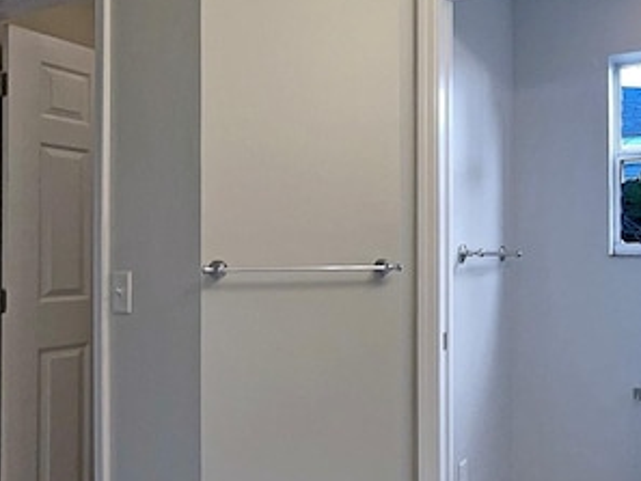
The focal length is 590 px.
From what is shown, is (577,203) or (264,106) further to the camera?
(577,203)

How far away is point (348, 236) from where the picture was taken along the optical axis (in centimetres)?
177

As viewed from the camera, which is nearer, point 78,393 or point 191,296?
point 191,296

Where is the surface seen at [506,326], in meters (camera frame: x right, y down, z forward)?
(0.85, 0.39, 2.56)

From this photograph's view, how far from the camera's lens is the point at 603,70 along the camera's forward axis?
2387mm

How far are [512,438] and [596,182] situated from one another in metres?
1.25

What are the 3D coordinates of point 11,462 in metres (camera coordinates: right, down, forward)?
(-1.06, 0.80, 2.51)

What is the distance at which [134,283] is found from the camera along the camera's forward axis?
186 centimetres

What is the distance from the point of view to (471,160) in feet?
7.27

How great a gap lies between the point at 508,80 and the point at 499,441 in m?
1.64

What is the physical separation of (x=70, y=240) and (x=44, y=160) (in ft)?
1.06

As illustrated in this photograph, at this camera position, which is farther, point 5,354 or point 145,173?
point 5,354

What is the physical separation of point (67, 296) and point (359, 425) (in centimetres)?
142

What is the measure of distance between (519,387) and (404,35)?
66.9 inches

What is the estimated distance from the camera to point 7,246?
2.49 meters

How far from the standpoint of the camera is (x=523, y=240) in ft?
8.53

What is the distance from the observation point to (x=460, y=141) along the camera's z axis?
2.12 m

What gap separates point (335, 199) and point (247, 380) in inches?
22.0

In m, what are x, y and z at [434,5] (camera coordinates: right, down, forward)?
(0.37, -0.73, 1.78)

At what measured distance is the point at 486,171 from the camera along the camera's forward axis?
92.7 inches

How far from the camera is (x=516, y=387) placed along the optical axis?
2643 mm
